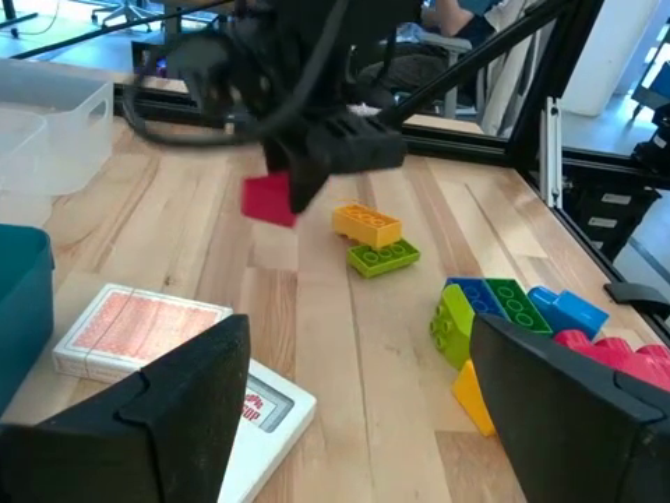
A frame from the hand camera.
What is the depth value of pixel 28,443?
A. 5.5 cm B. 3.6 cm C. 8.3 cm

B

what depth is pixel 418,351 at
A. 67.0 cm B. 33.7 cm

B

Depth reading at pixel 194,398?
A. 4.3 cm B. 7.0 cm C. 19.0 cm D. 11.5 cm

B

i need the depth for pixel 582,274
A. 22.7 cm B. 46.3 cm

B

Which is nearest the camera out of pixel 536,273 and pixel 235,408?
A. pixel 235,408 B. pixel 536,273

A

Tell me the distance from the viewpoint to pixel 221,379.
A. 12.5 cm B. 8.1 cm

B

How far would I have to move to get from pixel 582,274 to pixel 536,273 in a straight line?
A. 2.0 cm B. 3.3 cm C. 5.4 cm D. 1.2 cm

C

